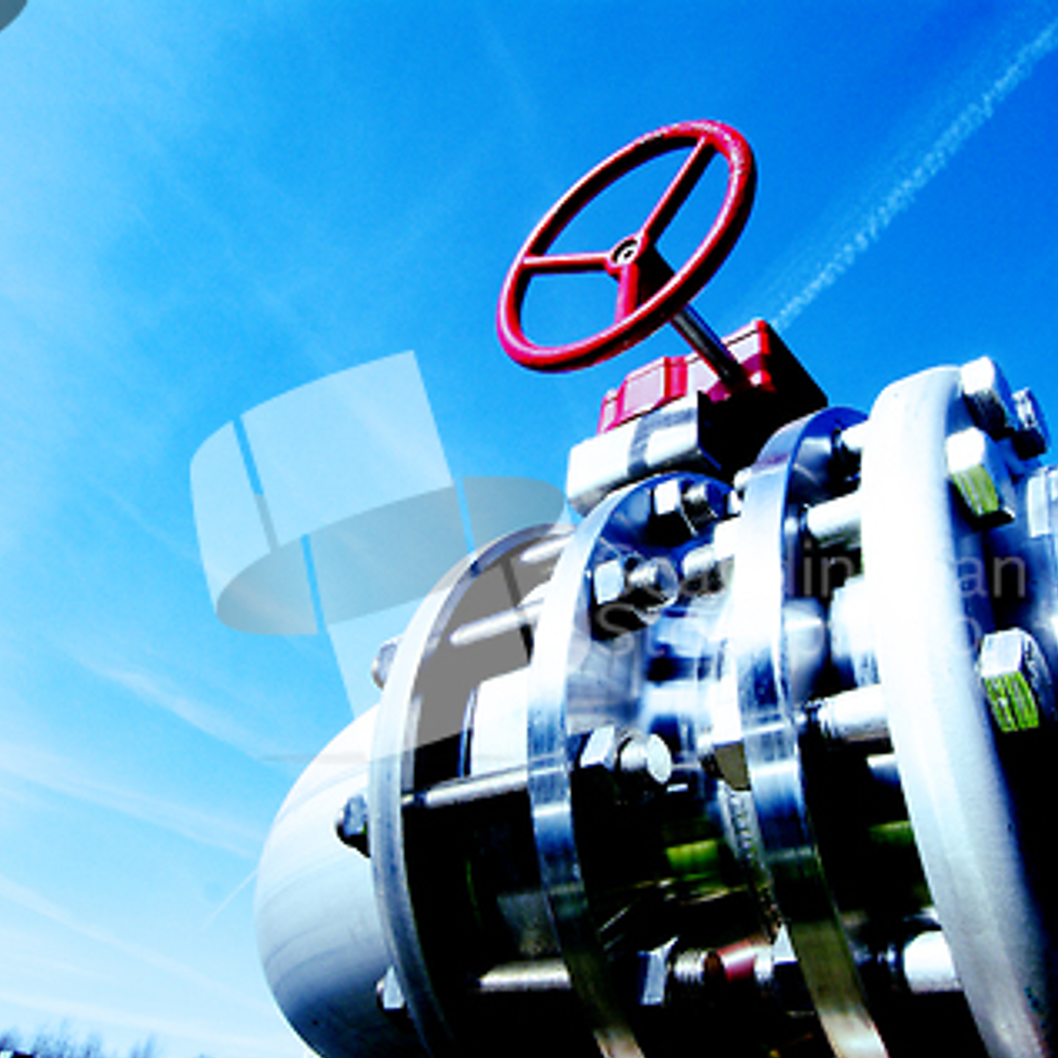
**Question:** how long is the red valve wheel actually, not in the image
In centimeters, please.
**Answer:** ~27.9 cm

**Question:** How much distance separates the camera from the metal ring at column 949, row 722 in centimeters?
**Answer:** ~44.8 cm

